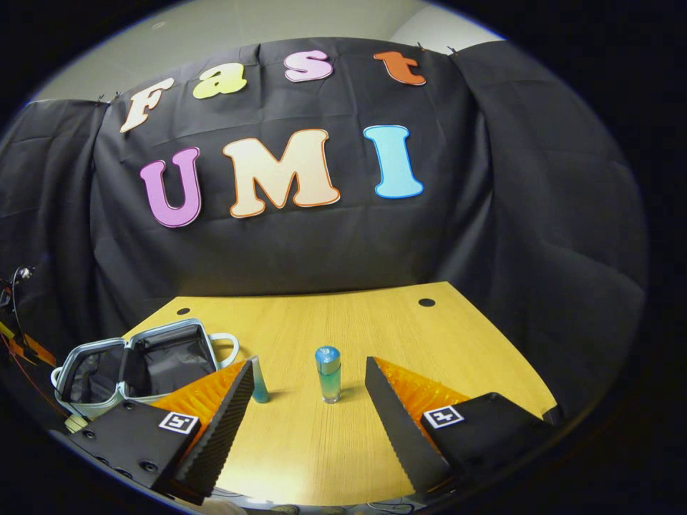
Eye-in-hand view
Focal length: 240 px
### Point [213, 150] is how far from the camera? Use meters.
0.643 m

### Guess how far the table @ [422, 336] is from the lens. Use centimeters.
52.0 cm

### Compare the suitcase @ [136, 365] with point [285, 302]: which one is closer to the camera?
The suitcase @ [136, 365]

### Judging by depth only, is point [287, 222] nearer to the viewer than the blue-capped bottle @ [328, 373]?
No

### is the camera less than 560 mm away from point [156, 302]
No

